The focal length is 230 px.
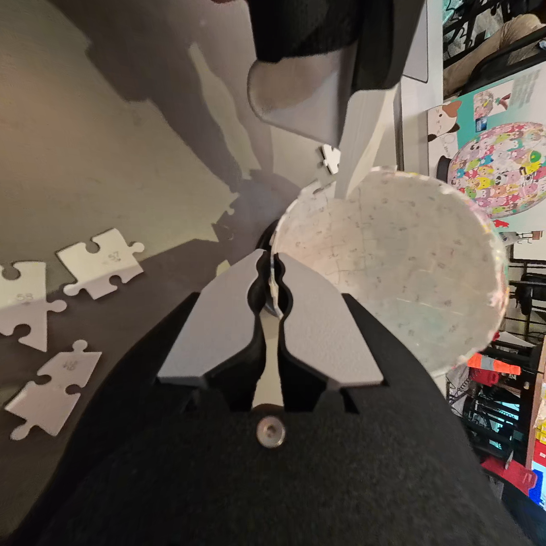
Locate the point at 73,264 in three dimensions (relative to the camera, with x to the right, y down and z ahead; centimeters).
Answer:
(-9.6, -0.4, 11.0)

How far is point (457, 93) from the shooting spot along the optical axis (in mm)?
1519

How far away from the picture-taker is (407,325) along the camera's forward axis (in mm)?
147

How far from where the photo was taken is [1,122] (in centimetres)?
9.4

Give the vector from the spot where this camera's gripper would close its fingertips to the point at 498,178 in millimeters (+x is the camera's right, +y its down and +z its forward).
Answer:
(308, -119, 170)

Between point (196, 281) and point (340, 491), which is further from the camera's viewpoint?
point (196, 281)

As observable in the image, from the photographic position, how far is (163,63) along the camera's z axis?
0.128 metres

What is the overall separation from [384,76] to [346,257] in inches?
4.48

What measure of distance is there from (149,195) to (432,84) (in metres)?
0.453

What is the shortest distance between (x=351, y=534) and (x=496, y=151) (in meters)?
0.442

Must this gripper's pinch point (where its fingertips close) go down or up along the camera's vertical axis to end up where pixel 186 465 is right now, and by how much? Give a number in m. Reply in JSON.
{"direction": "down", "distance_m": 0.047}

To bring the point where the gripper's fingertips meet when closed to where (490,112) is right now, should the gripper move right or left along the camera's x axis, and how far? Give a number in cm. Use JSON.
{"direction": "right", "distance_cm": 28.3}

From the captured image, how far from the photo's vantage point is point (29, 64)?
98 mm

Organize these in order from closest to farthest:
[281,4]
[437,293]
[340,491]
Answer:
[340,491] < [281,4] < [437,293]

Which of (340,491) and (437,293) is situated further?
(437,293)

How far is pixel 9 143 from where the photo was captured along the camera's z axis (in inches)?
3.79

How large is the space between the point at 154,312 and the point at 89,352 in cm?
3.5

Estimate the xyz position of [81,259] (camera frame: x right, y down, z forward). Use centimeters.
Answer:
(-9.4, -0.7, 11.2)

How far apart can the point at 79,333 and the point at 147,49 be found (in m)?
0.154

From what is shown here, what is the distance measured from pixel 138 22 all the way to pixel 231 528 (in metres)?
0.202

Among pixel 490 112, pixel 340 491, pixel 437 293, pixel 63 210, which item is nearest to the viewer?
pixel 340 491

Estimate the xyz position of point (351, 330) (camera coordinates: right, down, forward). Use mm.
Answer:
(27, 20, 78)

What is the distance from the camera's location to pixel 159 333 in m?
0.076

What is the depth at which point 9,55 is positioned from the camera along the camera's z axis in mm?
94

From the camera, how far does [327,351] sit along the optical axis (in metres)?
0.071

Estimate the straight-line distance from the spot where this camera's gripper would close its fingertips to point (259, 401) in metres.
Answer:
0.129

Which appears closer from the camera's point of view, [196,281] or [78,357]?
[78,357]
